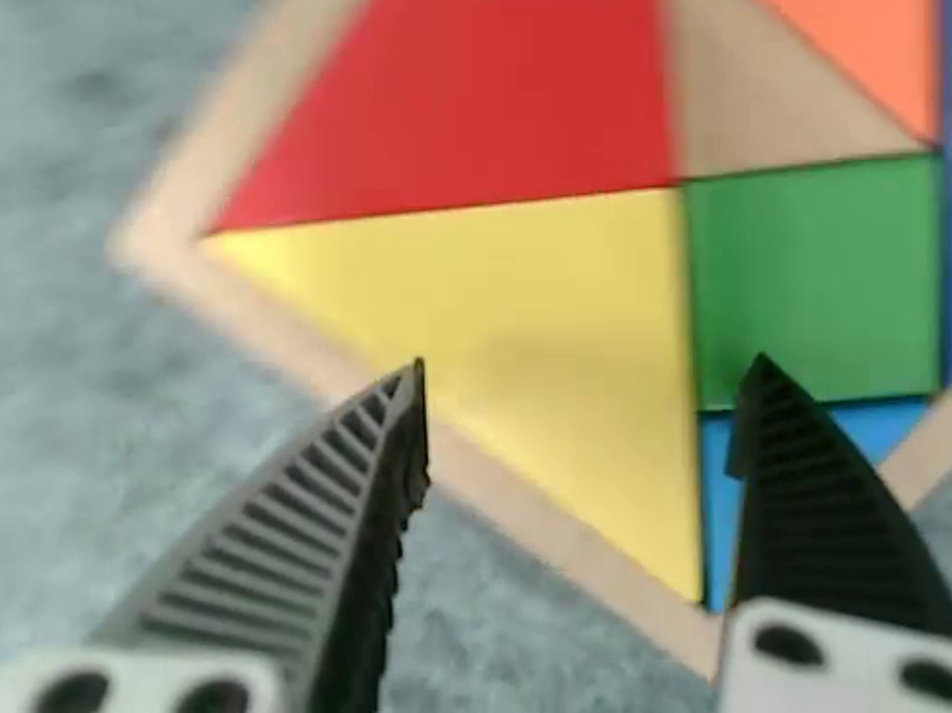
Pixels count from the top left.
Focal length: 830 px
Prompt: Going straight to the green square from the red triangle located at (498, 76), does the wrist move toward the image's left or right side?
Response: Right.

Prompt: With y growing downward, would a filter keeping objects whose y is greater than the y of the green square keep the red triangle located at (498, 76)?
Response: No.

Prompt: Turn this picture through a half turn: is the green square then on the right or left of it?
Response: Left.

